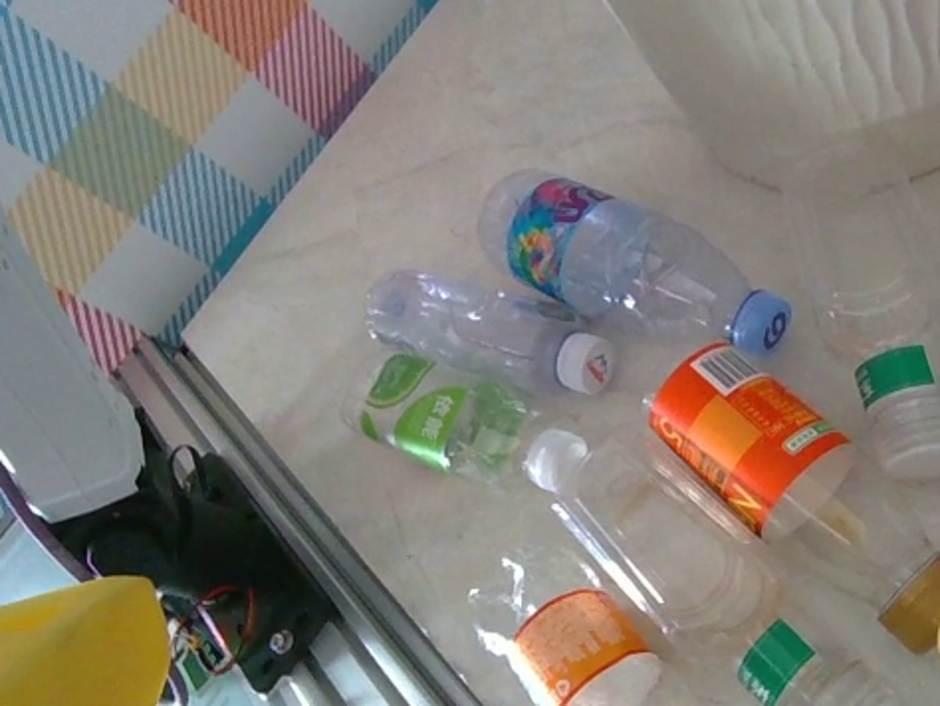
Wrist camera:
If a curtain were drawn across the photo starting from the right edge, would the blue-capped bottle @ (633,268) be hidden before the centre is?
yes
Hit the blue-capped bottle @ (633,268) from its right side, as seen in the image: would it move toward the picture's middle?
yes
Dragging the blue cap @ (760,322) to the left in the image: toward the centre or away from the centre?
toward the centre
